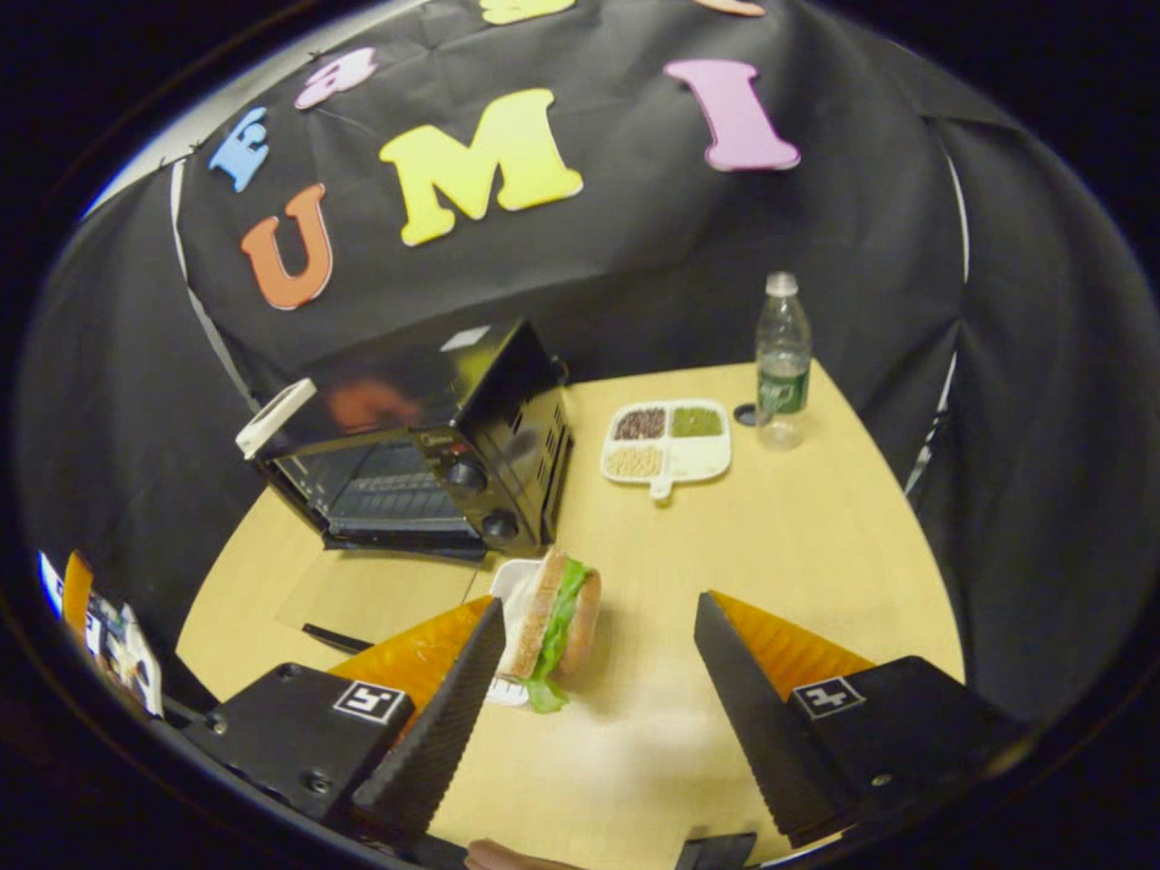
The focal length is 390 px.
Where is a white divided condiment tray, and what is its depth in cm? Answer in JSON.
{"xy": [684, 460], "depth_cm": 45.2}
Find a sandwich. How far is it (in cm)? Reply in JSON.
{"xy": [554, 606], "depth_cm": 22.2}
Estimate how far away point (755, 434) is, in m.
0.48
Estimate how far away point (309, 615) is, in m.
0.39
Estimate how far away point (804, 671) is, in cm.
8.0
